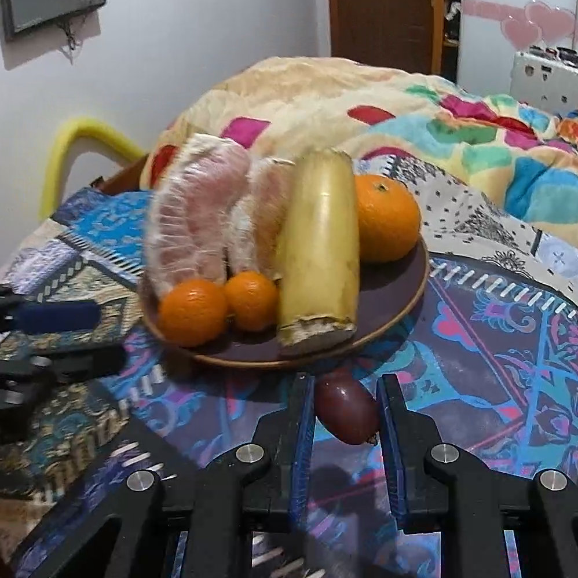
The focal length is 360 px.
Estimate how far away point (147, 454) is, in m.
0.15
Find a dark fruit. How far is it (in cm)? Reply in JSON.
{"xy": [347, 408], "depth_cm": 11.2}
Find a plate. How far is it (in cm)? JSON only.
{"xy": [399, 286], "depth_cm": 21.4}
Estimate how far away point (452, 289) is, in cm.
23.0
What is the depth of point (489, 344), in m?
0.20
